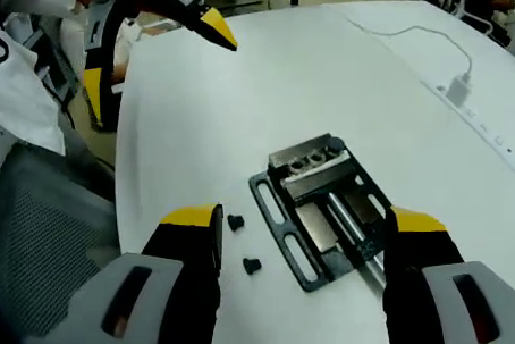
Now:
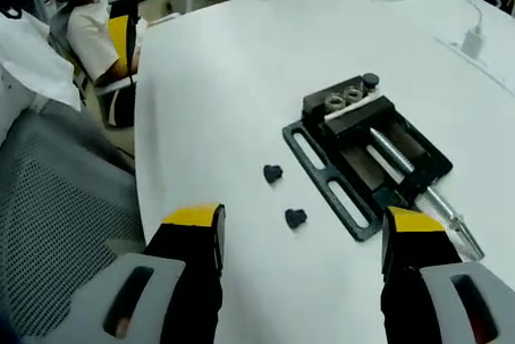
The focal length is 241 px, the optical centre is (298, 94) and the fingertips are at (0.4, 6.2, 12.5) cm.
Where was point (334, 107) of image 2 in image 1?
[294, 171]
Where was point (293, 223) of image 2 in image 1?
[249, 269]
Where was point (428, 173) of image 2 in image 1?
[375, 243]
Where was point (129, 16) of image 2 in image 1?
[103, 68]
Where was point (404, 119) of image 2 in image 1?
[369, 178]
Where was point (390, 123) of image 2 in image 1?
[351, 188]
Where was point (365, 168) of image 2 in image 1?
[319, 230]
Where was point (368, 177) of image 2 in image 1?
[319, 240]
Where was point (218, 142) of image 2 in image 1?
[190, 182]
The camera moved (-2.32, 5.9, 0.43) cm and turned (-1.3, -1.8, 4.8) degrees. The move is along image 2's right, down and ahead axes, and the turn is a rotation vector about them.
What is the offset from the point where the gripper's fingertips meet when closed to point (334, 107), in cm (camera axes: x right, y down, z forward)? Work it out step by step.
Match in image 1: (294, 171)
Lens distortion: small
With the camera's turn undone = (294, 171) rotated by (1.3, 1.8, -4.8) degrees = (308, 165)
Disparity in y = 165 − 107 = 58 px
Pixels from centre = 165 − 94 = 71 px
Depth = (focal length × move down − pixels from centre × move ahead) / disparity = (241 × 5.9 − 71 × 0.43) / 58 = (1421.9 − 30.53) / 58 = 1391.37 / 58 = 24.0 cm
Right of the camera = (x − centre x) × depth / focal length = (334 − 298) × 24.0 / 241 = 3.6 cm
Down from the camera = (y − centre y) × depth / focal length = (107 − 94) × 24.0 / 241 = 1.3 cm
From the fingertips = (right, down, depth) − fingertips = (3.6, 1.3, 24.0) − (0.4, 6.2, 12.5) = (3.2, -4.9, 11.5) cm
Between the fingers? no
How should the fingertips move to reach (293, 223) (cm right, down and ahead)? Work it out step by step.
Match in image 1: (249, 269)
Lens distortion: too large to triangulate
Estimated depth ≈ 18.4 cm
Right of the camera ≈ -0.4 cm
Down from the camera ≈ 10.9 cm
From the fingertips = (right, down, depth) − fingertips = (-0.4, 10.9, 18.4) − (0.4, 6.2, 12.5) = (-0.8, 4.7, 5.9) cm
Between the fingers? no
